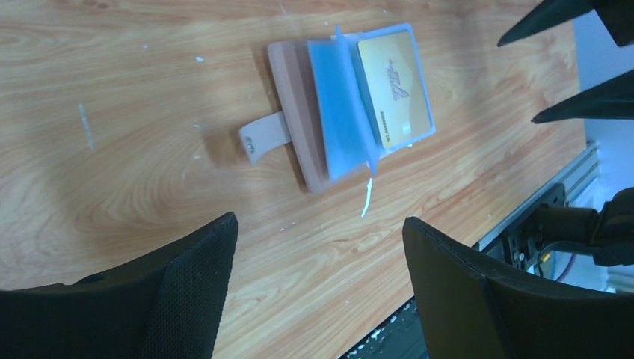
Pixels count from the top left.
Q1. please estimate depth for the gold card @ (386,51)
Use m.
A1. Estimated at 0.256 metres.

